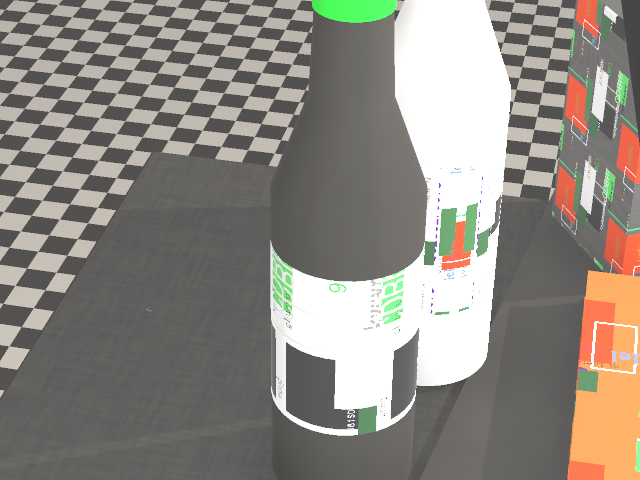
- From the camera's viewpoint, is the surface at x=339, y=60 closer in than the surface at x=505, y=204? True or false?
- True.
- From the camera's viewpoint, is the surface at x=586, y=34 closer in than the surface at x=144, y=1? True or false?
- True.
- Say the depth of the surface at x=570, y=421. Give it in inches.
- 27.2 in.
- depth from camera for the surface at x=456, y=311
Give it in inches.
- 27.1 in.
